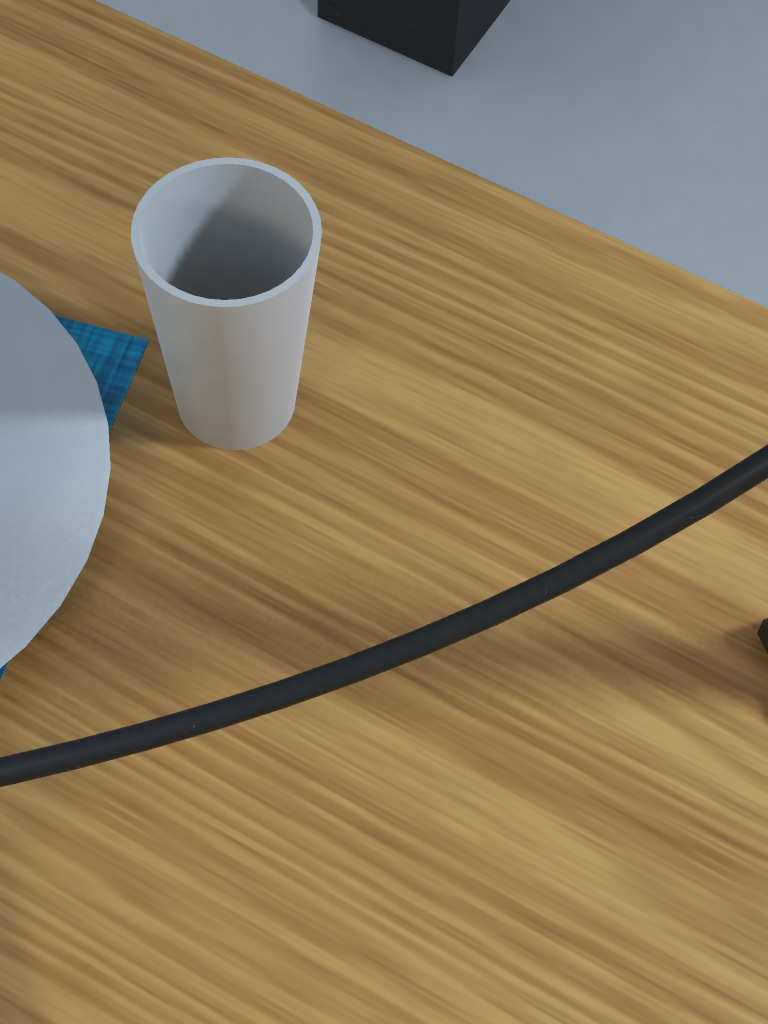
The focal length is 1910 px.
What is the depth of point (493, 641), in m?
0.702
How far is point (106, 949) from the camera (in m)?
0.638
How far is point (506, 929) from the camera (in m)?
0.646
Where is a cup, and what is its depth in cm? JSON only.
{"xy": [229, 256], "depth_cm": 71.5}
